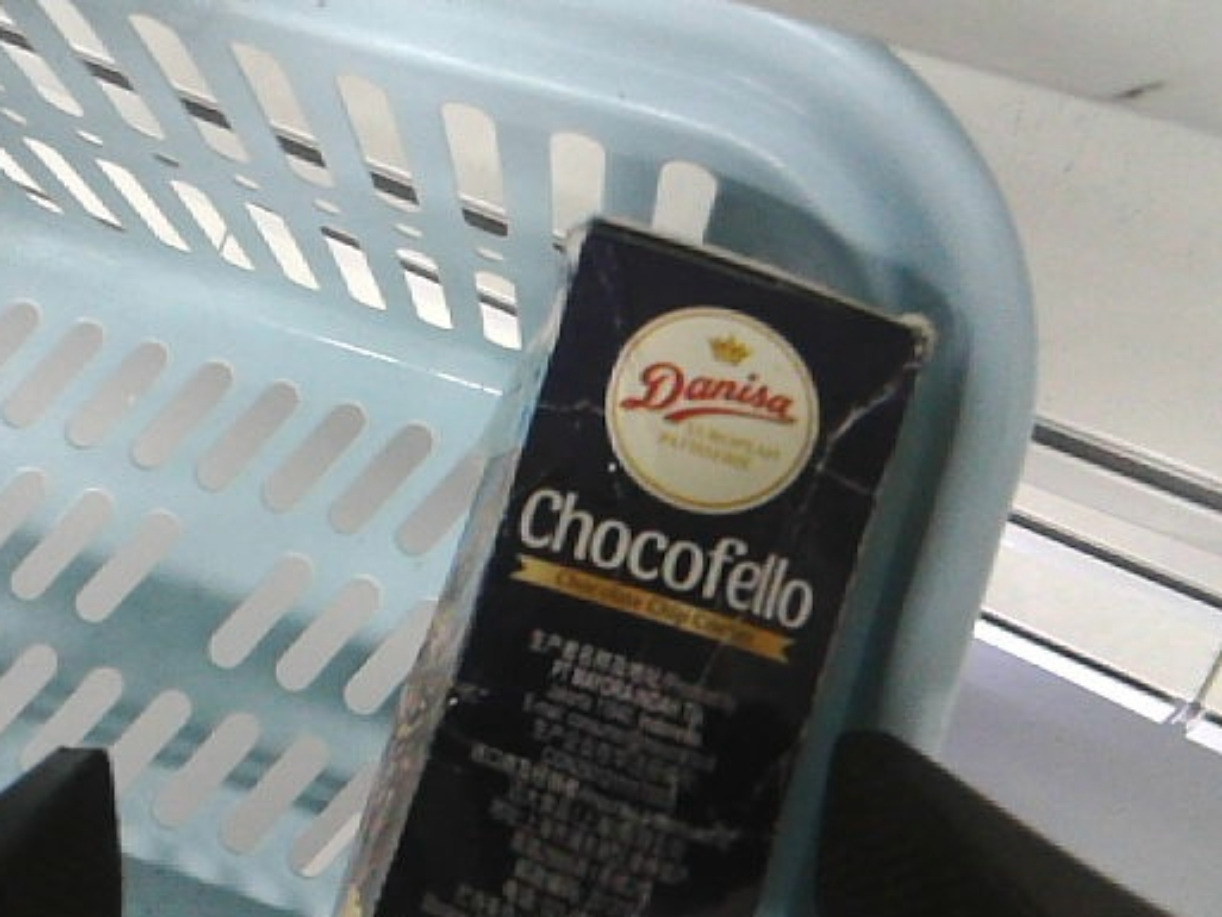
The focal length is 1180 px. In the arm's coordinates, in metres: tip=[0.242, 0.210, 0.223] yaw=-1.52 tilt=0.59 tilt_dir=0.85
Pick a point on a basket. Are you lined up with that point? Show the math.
Basket: at (122, 315)
Where the gripper would land: (486, 818)
Offset right in the image ~ -0.156 m
Offset up in the image ~ 0.089 m
Image right, in the arm's axes = (cos(yaw), sin(yaw)) = (cos(-1.52), sin(-1.52)) = (0.051, -0.999)
Image up, in the arm's axes = (-sin(yaw), cos(yaw)) = (0.999, 0.051)
Move = offset right * image right + offset up * image up = -0.156 * (0.051, -0.999) + 0.089 * (0.999, 0.051) = (0.081, 0.160) m
New position = tip + move = (0.242, 0.210) + (0.081, 0.160) = (0.323, 0.370) m
Length of the move = sqrt(0.081**2 + 0.160**2) = 0.179 m
Lined up (within 0.02 m)? 0.179 >= 0.02, so no
